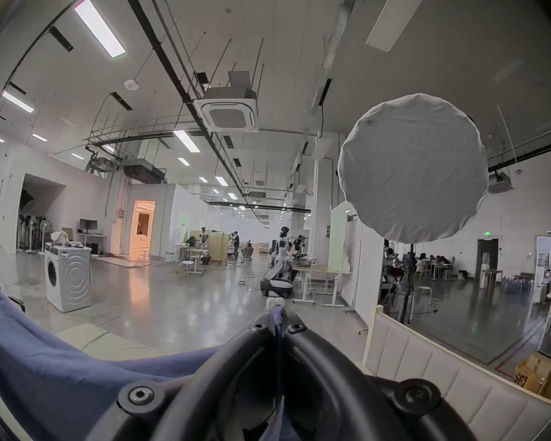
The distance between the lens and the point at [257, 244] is 725.1 cm.
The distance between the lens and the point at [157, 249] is 619.7 cm.
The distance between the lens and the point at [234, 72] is 394.6 cm.
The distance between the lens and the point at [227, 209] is 739.3 cm.
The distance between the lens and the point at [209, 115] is 301.4 cm.
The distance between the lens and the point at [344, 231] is 379.3 cm.
